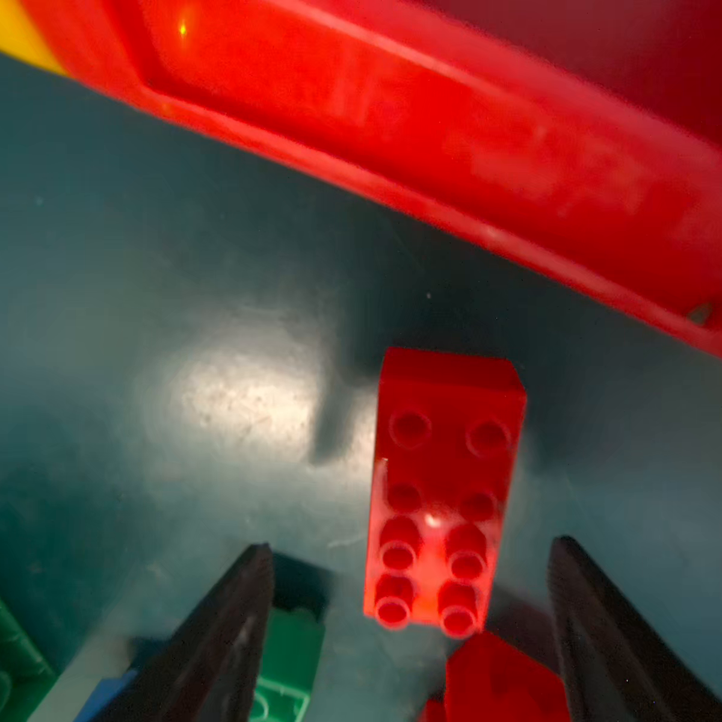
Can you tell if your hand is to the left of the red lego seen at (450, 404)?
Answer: Yes
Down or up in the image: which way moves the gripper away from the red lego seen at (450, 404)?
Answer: Down
